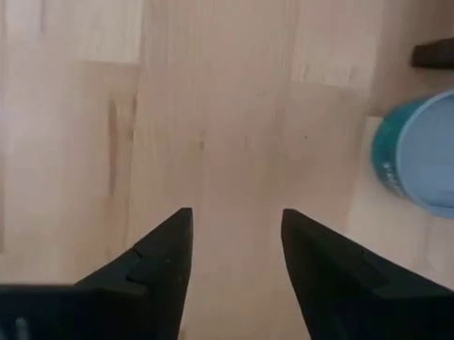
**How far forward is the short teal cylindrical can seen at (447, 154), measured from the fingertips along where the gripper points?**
~2.0 inches

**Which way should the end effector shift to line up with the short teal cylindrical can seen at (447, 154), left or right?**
Right

